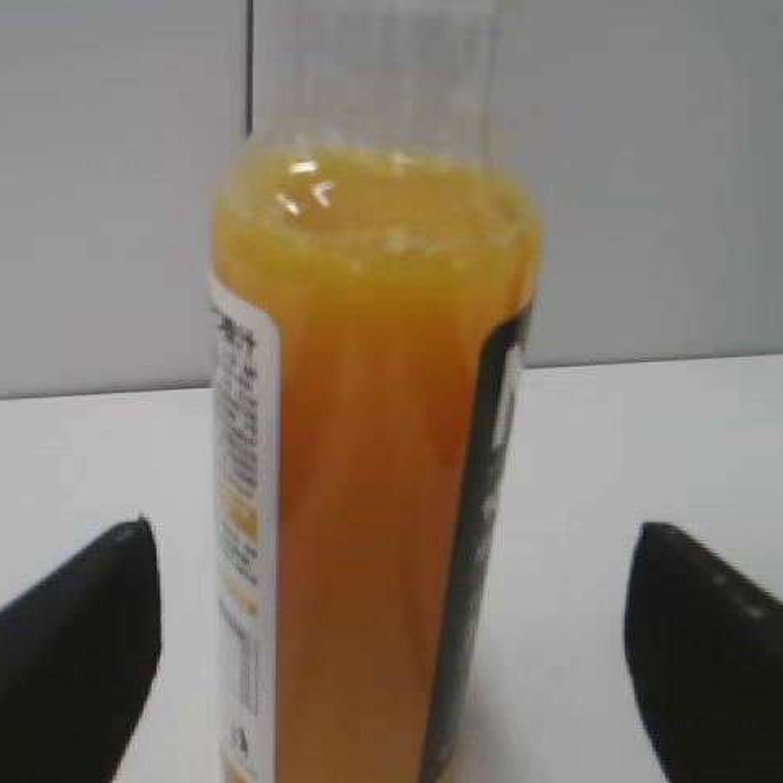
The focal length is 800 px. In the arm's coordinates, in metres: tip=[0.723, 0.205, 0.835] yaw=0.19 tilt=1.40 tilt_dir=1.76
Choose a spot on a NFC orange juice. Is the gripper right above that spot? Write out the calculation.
NFC orange juice: at (371, 490)
Spot straight below the gripper: (382, 714)
Offset right in the image ≈ -0.003 m
Offset up in the image ≈ 0.007 m
Image right, in the arm's axes = (cos(yaw), sin(yaw)) = (cos(0.19), sin(0.19)) = (0.982, 0.189)
Image up, in the arm's axes = (-sin(yaw), cos(yaw)) = (-0.189, 0.982)
Move = offset right * image right + offset up * image up = -0.003 * (0.982, 0.189) + 0.007 * (-0.189, 0.982) = (-0.004, 0.006) m
Goal = tip + move = (0.723, 0.205) + (-0.004, 0.006) = (0.719, 0.211) m
Length of the move = sqrt((-0.004)^2 + 0.006^2) = 0.007 m
Lined up (within 0.02 m)? 0.007 < 0.02, so yes
